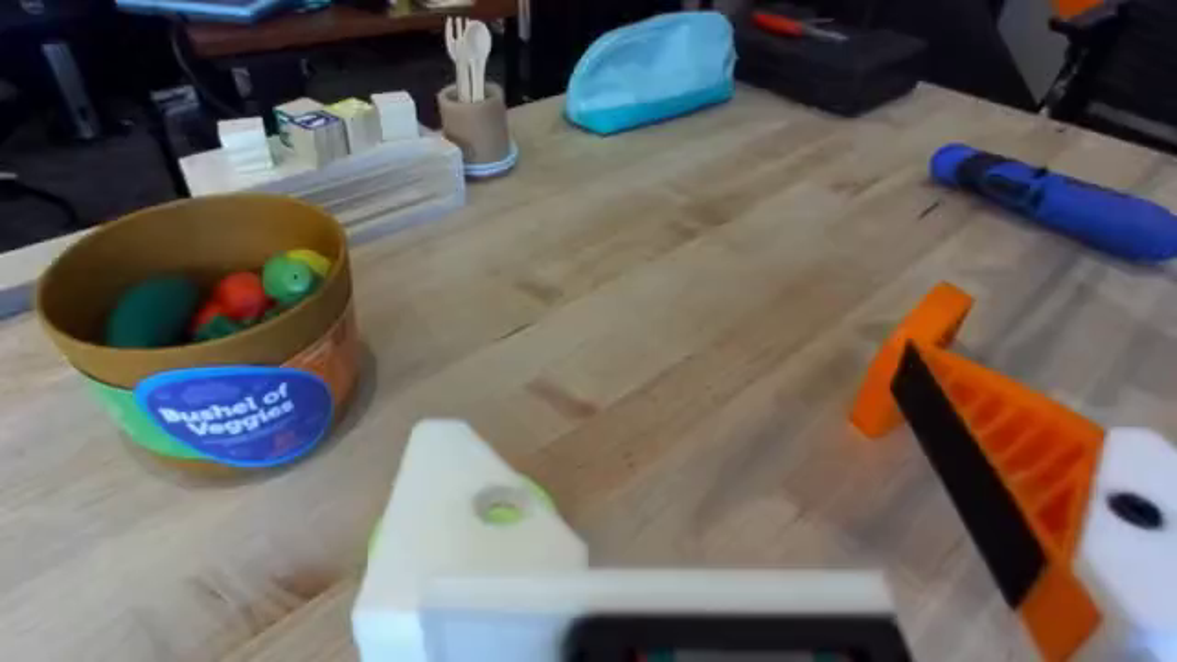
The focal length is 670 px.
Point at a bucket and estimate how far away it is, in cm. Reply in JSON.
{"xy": [230, 401], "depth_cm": 30.2}
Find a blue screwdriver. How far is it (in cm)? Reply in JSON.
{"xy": [1122, 223], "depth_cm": 53.7}
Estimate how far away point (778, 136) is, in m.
0.720
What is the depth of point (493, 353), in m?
0.431
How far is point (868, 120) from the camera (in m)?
0.768
